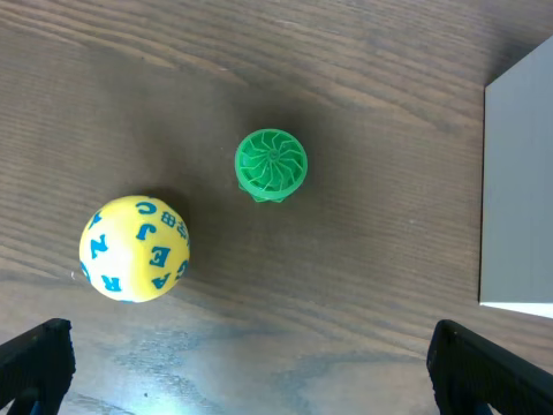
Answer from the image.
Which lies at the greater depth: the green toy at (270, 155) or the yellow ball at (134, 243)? My answer is the green toy.
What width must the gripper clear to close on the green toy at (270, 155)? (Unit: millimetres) Roughly 50 mm.
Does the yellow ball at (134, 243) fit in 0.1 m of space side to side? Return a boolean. true
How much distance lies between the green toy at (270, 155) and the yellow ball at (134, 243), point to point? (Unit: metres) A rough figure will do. Just about 0.11 m.
